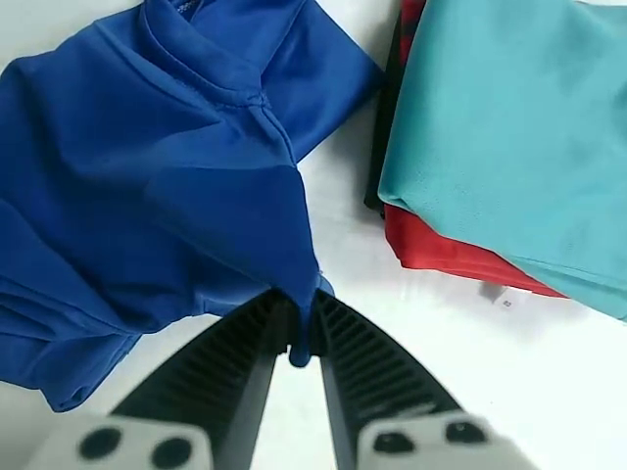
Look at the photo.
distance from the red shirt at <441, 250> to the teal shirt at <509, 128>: 6.4 cm
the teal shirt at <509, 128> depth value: 20.2 cm
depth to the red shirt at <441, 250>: 21.8 cm
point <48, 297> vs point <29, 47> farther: point <29, 47>
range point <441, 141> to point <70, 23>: 20.7 cm
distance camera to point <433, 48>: 20.5 cm
